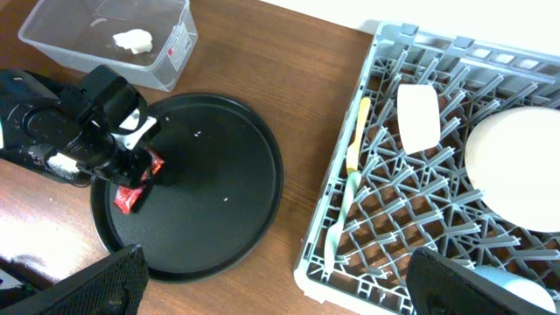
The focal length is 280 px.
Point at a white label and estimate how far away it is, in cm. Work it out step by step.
Position in the image: (179, 48)
Opposite edges: (174, 67), (185, 27)
Span in pixels = √((185 - 174)² + (67 - 27)²) = 41 px
Real span ≈ 8.4 cm
Depth = focal length · real span / span in pixels = 280 · 8.4 / 41 = 57.4 cm
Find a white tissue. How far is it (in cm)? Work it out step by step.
Position in the image: (135, 39)
Opposite edges: (115, 41), (150, 41)
Span in pixels = 150 - 115 = 35 px
Real span ≈ 7.5 cm
Depth = focal length · real span / span in pixels = 280 · 7.5 / 35 = 60.0 cm
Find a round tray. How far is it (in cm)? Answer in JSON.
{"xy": [203, 219], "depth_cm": 51.7}
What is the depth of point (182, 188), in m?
0.539
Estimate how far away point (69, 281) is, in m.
0.066
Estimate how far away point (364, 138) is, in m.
0.534
